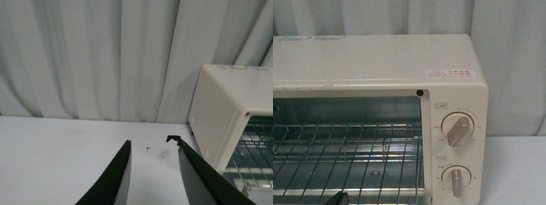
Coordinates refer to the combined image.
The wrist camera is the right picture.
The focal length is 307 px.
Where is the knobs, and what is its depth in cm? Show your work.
Position in the image: (456, 129)
Edges: (444, 134), (472, 120)
Span in the image = √((472 - 444)² + (134 - 120)²) = 31 px
Real span ≈ 3.4 cm
Distance = focal length · real span / span in the image = 307 · 3.4 / 31 = 33.7 cm
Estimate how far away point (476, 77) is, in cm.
32.7
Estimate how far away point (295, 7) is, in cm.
46.2
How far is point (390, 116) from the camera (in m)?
0.527
